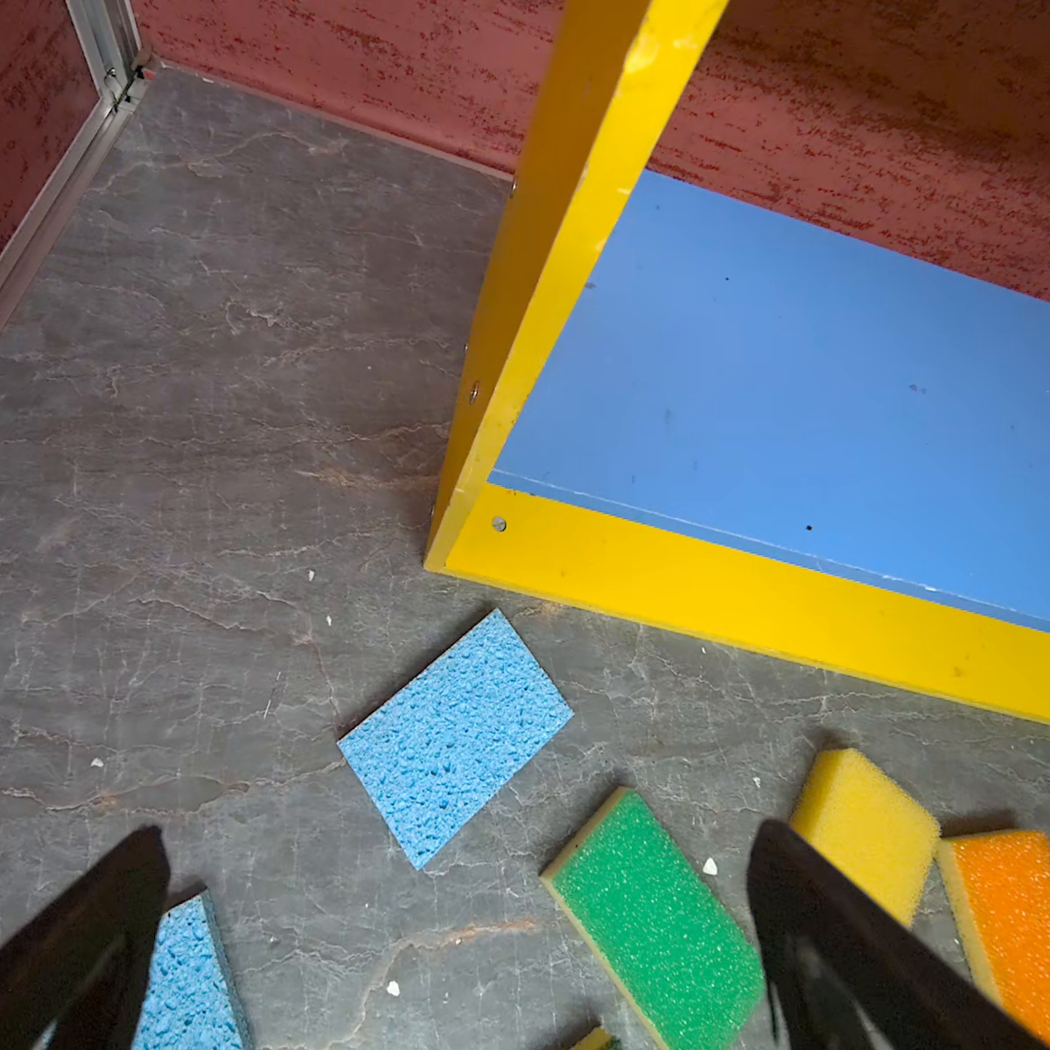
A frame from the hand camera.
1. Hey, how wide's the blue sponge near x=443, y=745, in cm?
~7.5 cm
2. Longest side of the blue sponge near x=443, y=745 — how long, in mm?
~118 mm
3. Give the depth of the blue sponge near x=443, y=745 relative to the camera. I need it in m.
~0.335 m
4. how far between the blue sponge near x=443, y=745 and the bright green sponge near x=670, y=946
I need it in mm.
~154 mm
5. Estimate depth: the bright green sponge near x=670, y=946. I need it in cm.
~31.4 cm
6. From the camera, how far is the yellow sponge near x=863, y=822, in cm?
~35.1 cm
